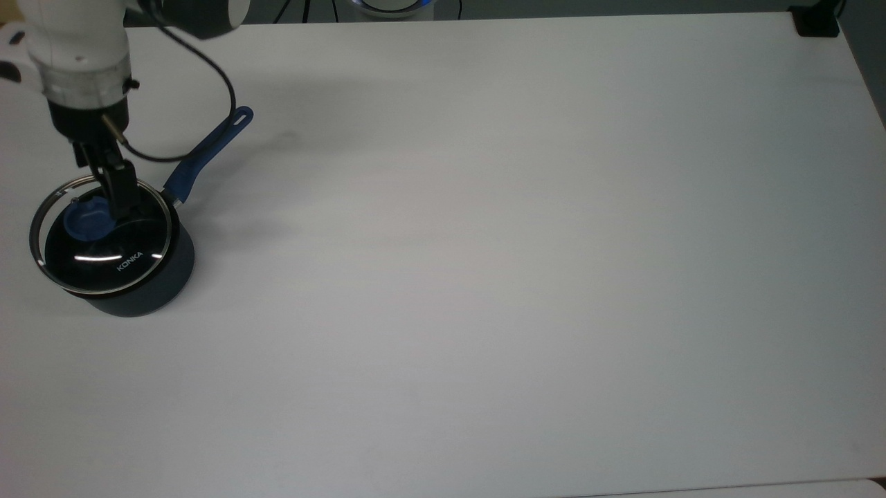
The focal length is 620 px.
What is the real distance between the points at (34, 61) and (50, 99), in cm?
5.3
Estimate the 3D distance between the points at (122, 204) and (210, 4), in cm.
25.2
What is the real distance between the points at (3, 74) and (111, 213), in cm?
18.7
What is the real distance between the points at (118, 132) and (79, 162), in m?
0.142
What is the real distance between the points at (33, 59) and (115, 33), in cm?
7.8
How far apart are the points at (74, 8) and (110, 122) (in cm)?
14.5
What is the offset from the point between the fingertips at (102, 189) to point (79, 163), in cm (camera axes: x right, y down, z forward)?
-3.0, -3.2, 0.3
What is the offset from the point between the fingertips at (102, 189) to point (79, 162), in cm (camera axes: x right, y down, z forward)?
-3.0, -3.3, 0.3
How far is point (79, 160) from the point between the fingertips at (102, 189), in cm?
4.5
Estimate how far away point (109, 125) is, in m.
0.645
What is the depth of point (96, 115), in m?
0.627
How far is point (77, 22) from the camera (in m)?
0.534
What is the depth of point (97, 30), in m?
0.551
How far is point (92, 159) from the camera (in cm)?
67.9
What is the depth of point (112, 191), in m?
0.676
